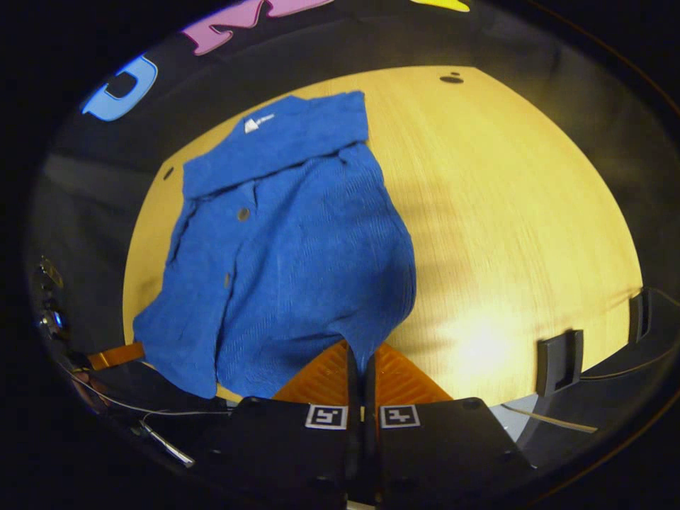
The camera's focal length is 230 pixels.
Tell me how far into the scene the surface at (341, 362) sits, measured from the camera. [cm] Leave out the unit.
11.8

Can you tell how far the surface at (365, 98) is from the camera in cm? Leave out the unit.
34.7

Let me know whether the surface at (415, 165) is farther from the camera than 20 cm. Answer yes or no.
Yes.

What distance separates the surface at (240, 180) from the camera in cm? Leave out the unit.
33.0

